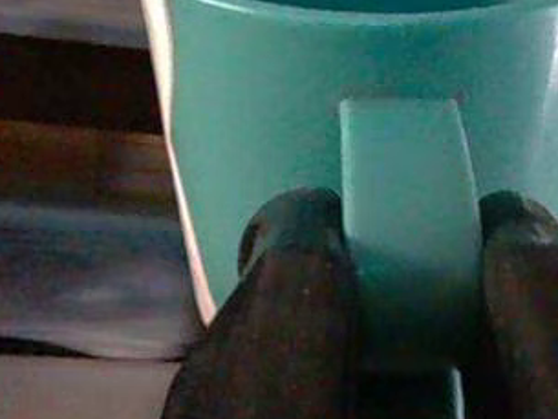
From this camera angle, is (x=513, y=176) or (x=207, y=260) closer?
(x=513, y=176)

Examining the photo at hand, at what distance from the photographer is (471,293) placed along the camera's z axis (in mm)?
75

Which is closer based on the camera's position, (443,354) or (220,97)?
(443,354)

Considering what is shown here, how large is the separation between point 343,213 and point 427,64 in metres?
0.021

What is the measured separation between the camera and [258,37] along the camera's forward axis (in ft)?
0.305

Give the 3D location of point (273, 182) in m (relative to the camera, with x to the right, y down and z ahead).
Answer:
(-0.001, -0.004, 0.108)

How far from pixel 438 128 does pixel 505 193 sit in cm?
1.3

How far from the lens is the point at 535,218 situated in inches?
3.18

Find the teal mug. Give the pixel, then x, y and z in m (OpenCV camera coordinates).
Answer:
(390, 75), at (0.014, -0.016, 0.090)

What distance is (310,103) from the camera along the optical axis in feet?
0.311

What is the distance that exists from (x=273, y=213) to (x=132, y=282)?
946mm

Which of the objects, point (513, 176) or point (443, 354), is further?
point (513, 176)

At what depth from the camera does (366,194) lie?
8.0cm

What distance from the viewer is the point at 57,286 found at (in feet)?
3.232

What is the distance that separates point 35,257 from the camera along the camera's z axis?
1.034m

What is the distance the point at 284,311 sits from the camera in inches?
2.65

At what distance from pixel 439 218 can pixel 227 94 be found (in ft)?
0.130

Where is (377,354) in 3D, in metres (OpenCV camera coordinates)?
(0.010, 0.015, 0.077)
